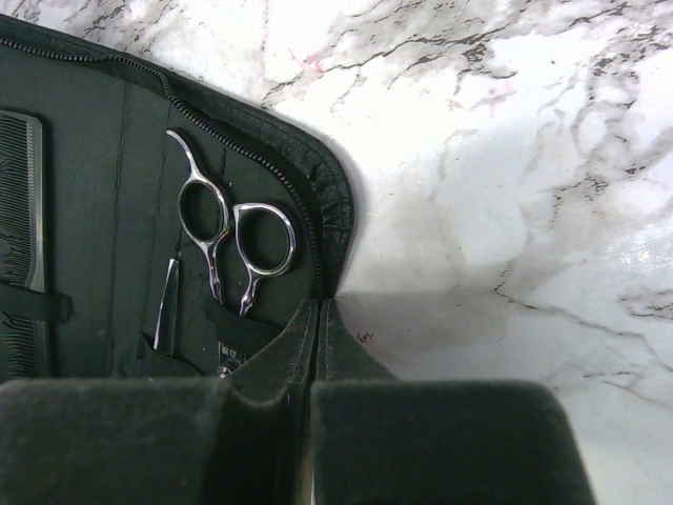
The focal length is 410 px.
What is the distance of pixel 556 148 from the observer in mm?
105

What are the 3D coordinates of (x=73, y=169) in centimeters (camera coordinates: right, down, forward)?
(-12.0, -3.8, 18.4)

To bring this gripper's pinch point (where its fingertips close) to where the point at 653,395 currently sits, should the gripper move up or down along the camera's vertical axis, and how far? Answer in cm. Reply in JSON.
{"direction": "down", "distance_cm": 1.8}

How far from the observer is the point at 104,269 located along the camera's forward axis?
196mm

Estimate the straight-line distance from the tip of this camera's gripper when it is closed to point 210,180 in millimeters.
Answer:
63

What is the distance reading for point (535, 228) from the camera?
0.370 ft

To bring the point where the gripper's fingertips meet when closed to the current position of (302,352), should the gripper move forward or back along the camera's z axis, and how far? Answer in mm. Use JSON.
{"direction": "back", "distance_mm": 56}

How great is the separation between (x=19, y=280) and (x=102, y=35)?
124mm

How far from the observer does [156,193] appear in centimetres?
17.0

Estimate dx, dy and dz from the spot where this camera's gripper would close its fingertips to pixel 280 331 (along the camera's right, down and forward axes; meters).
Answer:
(-0.016, 0.010, 0.009)

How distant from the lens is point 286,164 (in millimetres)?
139

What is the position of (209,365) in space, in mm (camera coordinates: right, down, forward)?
(-58, 49, 183)

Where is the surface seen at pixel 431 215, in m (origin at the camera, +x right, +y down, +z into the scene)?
(0.028, -0.012, 0.125)

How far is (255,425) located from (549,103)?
0.103m

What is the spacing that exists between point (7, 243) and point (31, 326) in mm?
45

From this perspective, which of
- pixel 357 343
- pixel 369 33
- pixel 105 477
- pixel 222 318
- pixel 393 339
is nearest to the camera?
pixel 105 477

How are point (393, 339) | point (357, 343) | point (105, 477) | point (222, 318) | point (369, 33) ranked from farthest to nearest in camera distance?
point (222, 318) > point (393, 339) > point (369, 33) > point (357, 343) > point (105, 477)

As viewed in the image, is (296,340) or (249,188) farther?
(249,188)

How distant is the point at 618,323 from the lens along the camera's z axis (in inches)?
4.30

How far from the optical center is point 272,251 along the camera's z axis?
151 millimetres

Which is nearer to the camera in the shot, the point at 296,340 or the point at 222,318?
the point at 296,340

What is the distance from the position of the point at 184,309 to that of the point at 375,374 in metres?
0.127

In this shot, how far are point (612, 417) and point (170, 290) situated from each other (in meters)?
0.168

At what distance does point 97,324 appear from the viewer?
0.690 ft

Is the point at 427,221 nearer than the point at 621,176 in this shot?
No

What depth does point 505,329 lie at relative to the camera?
12.4cm

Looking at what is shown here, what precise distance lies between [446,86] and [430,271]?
55mm
